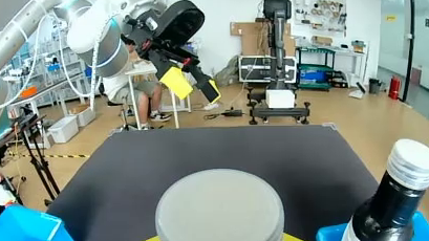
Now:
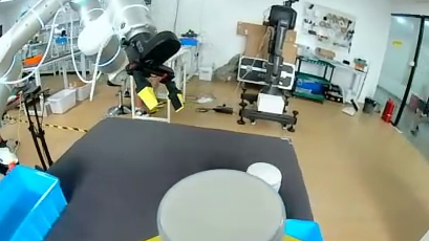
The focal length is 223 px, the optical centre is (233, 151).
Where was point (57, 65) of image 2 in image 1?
[53, 94]
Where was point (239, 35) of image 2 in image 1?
[233, 36]
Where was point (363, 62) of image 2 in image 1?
[361, 43]
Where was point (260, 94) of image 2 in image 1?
[268, 91]
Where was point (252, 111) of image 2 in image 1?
[262, 109]
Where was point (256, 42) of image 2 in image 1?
[253, 40]
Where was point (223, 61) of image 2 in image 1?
[222, 64]
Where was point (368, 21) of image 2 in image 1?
[359, 1]
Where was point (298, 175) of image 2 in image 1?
[358, 162]
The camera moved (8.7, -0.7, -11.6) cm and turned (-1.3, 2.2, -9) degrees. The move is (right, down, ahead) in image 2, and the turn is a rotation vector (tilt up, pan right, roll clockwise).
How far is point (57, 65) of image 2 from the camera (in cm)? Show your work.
Same point in image 1: (53, 94)
Lens distortion: too large to triangulate
Estimated depth: about 345.9 cm
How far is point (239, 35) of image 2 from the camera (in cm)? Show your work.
Same point in image 1: (233, 36)
Lens distortion: too large to triangulate
Estimated depth: about 372.6 cm
